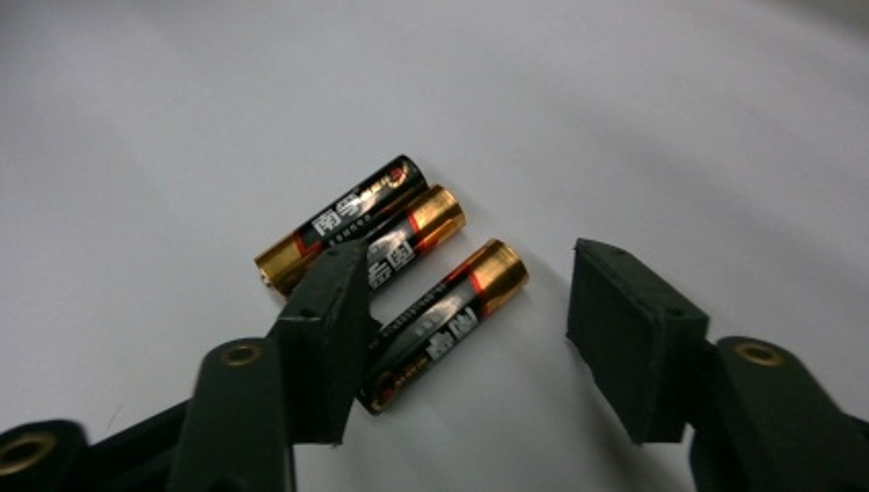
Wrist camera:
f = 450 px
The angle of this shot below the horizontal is 61°.
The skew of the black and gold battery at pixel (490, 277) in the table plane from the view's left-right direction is 40°.
